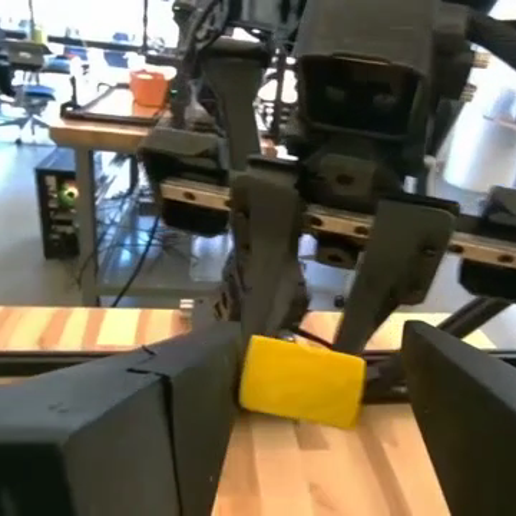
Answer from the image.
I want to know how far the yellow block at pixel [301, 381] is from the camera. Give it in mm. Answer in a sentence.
I'd say 99 mm.
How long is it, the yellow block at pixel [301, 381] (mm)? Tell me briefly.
around 25 mm
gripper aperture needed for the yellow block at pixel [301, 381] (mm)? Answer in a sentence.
I'd say 16 mm.
